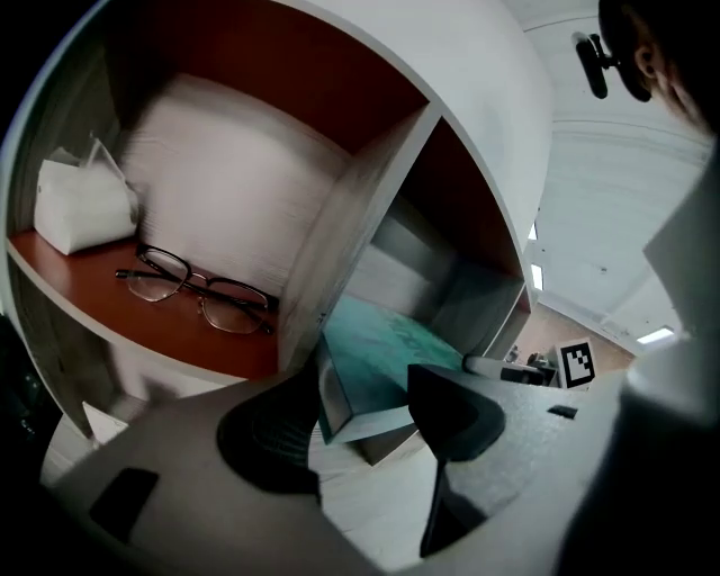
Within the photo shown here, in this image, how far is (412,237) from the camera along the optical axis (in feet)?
0.840

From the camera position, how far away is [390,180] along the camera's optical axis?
0.256ft

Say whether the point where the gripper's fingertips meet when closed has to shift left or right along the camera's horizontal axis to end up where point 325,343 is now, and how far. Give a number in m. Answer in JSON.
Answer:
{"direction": "left", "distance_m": 0.031}

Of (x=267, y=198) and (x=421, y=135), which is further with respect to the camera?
(x=267, y=198)

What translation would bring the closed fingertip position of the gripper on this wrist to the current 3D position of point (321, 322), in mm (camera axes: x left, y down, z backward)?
(33, -31, 8)

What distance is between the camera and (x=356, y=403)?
2.82 inches

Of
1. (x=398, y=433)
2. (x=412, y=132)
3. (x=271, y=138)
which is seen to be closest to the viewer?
(x=412, y=132)

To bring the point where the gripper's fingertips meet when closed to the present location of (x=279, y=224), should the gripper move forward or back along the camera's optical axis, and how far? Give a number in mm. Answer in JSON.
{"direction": "forward", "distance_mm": 62}

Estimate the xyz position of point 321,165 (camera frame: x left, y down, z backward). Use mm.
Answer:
(46, -136, -166)

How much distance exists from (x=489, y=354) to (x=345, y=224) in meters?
0.558

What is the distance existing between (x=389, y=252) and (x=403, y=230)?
0.040 metres

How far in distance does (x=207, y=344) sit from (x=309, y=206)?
0.165m

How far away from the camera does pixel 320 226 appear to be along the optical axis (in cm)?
14.6

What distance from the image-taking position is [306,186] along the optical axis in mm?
168

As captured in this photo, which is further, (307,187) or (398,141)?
(307,187)

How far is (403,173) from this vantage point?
0.257ft

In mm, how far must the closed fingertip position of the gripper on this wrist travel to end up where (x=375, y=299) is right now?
165

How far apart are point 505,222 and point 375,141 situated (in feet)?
0.490

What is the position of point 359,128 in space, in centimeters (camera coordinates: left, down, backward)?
(0.2, -14.5, -12.3)

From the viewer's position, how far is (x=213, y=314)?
0.108 metres

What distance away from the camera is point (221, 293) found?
12.8 cm

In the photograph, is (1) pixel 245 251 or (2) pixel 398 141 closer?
(2) pixel 398 141

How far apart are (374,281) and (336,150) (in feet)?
0.602

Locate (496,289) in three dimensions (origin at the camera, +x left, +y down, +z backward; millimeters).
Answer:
(-249, 7, -266)

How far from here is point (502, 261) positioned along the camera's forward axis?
0.225m

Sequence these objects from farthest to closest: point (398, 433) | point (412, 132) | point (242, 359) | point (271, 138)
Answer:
point (398, 433), point (271, 138), point (242, 359), point (412, 132)

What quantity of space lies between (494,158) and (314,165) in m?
0.394
